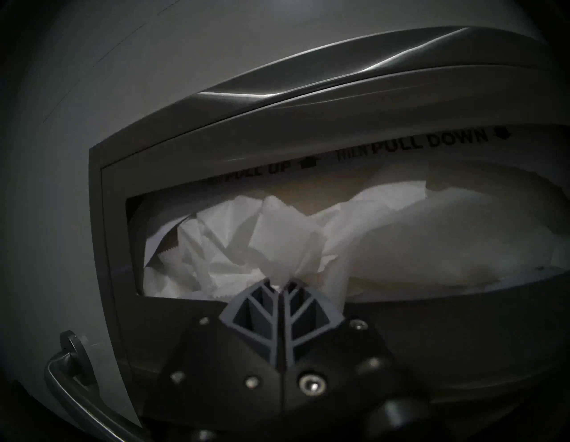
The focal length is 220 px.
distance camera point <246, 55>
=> ~5.1 in
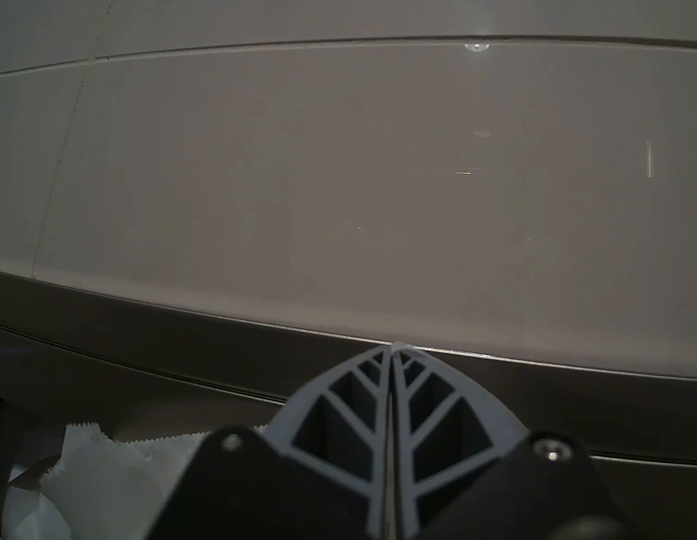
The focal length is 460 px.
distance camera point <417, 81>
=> ~6.7 in
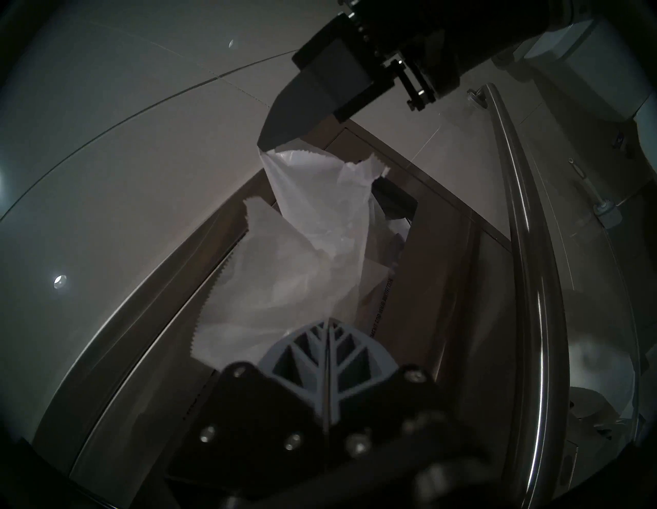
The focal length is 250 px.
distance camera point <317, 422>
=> ~2.4 in
